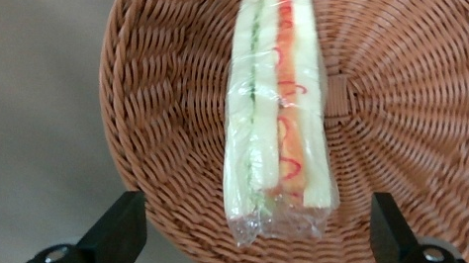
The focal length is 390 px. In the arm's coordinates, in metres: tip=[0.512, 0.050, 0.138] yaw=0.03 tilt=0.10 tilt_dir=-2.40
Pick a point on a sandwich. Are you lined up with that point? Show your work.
Sandwich: at (275, 105)
Where the gripper would land: (263, 190)
Offset right in the image ≈ 0.002 m
Offset up in the image ≈ 0.029 m
Image right, in the arm's axes = (cos(yaw), sin(yaw)) = (cos(0.03), sin(0.03)) = (1.000, 0.030)
Image up, in the arm's axes = (-sin(yaw), cos(yaw)) = (-0.030, 1.000)
Move = offset right · image right + offset up · image up = 0.002 · (1.000, 0.030) + 0.029 · (-0.030, 1.000) = (0.001, 0.029) m
Goal = tip + move = (0.512, 0.050) + (0.001, 0.029) = (0.513, 0.079) m
Distance to move = √(0.001² + 0.029²) = 0.029 m
Lined up (within 0.02 m)? 0.029 ≥ 0.02, so no
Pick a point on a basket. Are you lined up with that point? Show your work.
Basket: at (446, 30)
Where the gripper would land: (263, 190)
Offset right in the image ≈ 0.113 m
Offset up in the image ≈ 0.058 m
Image right, in the arm's axes = (cos(yaw), sin(yaw)) = (cos(0.03), sin(0.03)) = (1.000, 0.030)
Image up, in the arm's axes = (-sin(yaw), cos(yaw)) = (-0.030, 1.000)
Move = offset right · image right + offset up · image up = 0.113 · (1.000, 0.030) + 0.058 · (-0.030, 1.000) = (0.111, 0.061) m
Goal = tip + move = (0.512, 0.050) + (0.111, 0.061) = (0.623, 0.111) m
Distance to move = √(0.111² + 0.061²) = 0.127 m
Lined up (within 0.02 m)? 0.127 ≥ 0.02, so no
